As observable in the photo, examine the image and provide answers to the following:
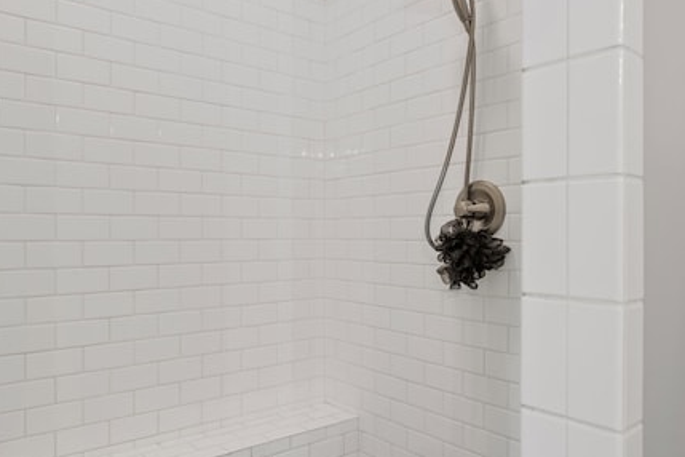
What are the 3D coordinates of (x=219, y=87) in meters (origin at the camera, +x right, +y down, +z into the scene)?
(-0.45, -0.51, 1.81)

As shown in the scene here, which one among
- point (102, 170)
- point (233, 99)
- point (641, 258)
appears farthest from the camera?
point (233, 99)

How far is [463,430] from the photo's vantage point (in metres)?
1.53

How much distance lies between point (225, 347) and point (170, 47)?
1074mm

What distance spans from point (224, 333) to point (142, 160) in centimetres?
67

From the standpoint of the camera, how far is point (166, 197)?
1.68 meters

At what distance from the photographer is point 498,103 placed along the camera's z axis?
1463 mm

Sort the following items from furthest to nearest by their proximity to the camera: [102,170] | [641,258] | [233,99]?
[233,99]
[102,170]
[641,258]

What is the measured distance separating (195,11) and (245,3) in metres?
0.21

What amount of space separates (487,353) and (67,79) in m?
1.52

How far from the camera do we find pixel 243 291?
1.84 m

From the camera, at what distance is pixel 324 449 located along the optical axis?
1770 mm

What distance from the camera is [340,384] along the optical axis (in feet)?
6.41

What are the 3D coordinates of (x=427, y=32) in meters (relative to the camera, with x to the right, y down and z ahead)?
(0.28, -0.65, 1.67)

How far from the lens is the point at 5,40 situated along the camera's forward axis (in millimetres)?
1394

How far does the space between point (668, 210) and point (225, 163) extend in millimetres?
1469

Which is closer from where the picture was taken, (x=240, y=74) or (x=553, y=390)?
(x=553, y=390)

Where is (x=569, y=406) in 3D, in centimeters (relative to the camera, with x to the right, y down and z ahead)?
(25, 20, 55)

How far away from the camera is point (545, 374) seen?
1.88 feet

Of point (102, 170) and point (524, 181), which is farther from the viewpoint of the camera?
point (102, 170)

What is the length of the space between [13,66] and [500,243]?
58.1 inches

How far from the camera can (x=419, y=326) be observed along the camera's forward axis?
168 centimetres

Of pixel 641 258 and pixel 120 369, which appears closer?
pixel 641 258
